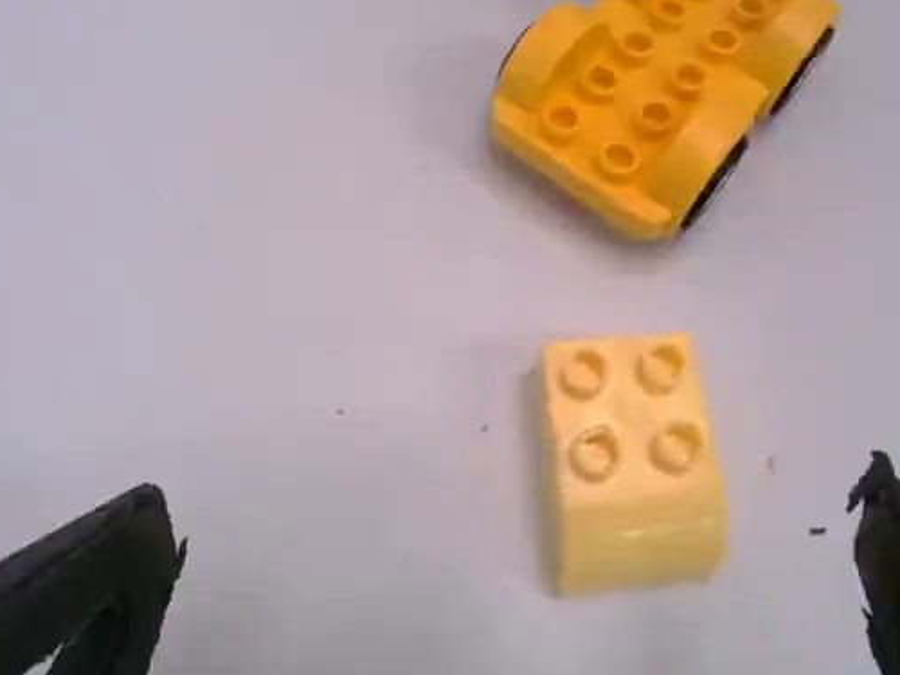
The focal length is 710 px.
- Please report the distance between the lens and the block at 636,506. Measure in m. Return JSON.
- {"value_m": 0.13}
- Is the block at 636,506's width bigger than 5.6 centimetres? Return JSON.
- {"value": false}
